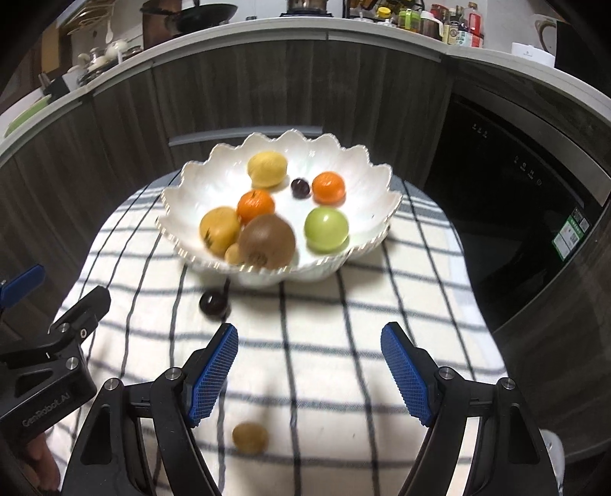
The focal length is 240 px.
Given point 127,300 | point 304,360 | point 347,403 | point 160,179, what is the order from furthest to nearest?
point 160,179, point 127,300, point 304,360, point 347,403

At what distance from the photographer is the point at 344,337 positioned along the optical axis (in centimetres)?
21.0

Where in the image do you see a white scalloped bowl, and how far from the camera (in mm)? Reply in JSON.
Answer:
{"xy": [199, 183], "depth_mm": 296}

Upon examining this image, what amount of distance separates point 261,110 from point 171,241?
651 millimetres

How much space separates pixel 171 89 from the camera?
1.775 ft

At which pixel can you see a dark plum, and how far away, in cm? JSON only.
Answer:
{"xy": [214, 303], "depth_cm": 20.7}

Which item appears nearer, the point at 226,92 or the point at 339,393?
the point at 339,393

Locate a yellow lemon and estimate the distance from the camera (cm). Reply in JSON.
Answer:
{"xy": [267, 169], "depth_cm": 30.4}

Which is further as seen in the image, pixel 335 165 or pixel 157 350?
pixel 335 165

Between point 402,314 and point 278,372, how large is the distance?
13.3 centimetres

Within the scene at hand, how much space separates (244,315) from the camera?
0.223 meters

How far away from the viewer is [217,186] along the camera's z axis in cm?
32.0

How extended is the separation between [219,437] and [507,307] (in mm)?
557

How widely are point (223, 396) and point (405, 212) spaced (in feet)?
1.086

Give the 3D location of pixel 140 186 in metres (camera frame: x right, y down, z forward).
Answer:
(-0.787, -0.355, 0.850)

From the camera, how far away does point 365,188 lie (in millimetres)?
299

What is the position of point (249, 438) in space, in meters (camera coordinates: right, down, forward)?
(-0.043, 0.125, 0.130)

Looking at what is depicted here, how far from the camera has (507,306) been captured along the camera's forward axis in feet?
1.223

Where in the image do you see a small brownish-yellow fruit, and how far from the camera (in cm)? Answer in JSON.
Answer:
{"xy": [250, 438], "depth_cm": 13.0}

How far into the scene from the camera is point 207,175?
30.7cm

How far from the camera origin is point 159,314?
214mm

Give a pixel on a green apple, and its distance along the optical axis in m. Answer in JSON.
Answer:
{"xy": [327, 230], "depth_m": 0.237}

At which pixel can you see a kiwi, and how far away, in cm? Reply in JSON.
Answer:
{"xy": [267, 241], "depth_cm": 21.0}
